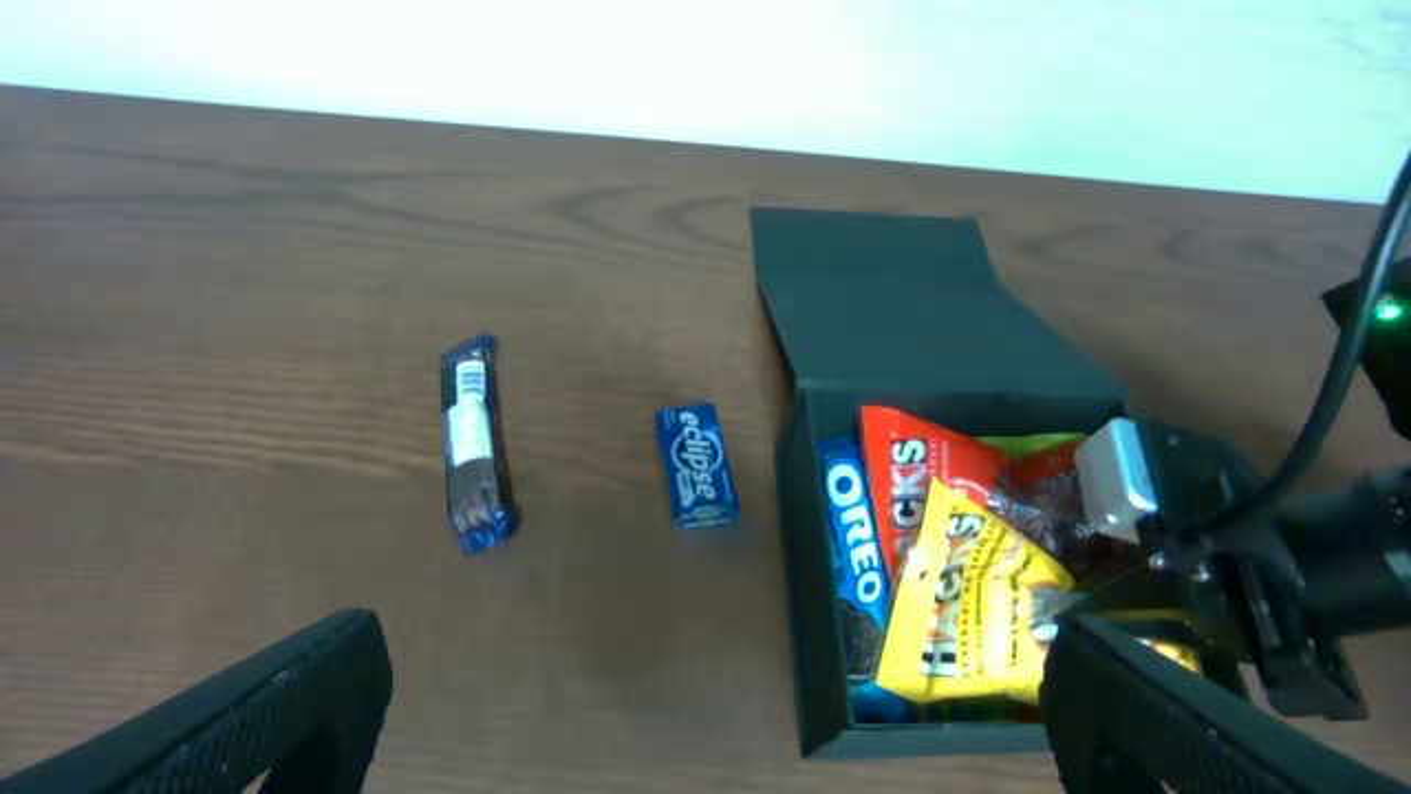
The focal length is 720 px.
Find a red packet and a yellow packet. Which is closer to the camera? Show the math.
Red packet: at (913, 451), depth ~ 40.6 cm
Yellow packet: at (962, 649), depth ~ 34.7 cm
Comparison: 34.7 < 40.6
Answer: yellow packet
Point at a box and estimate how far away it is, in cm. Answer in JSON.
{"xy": [909, 334], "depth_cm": 47.4}
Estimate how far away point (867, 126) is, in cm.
65.1
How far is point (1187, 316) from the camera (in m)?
0.58
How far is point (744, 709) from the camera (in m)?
0.38
